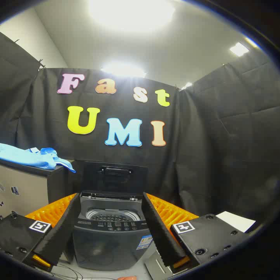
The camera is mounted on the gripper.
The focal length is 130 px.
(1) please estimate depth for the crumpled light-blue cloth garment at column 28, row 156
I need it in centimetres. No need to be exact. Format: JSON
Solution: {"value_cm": 32}
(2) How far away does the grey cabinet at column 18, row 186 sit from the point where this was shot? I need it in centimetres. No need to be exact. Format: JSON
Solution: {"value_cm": 25}
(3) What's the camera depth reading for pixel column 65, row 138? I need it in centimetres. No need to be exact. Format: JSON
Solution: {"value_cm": 102}
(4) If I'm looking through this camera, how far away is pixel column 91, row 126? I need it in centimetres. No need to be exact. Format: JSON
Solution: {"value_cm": 114}
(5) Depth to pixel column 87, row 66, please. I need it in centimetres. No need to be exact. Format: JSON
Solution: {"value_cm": 221}
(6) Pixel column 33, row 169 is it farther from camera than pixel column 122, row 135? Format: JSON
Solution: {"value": false}
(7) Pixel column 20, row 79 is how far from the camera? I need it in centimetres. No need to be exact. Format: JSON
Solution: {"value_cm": 61}
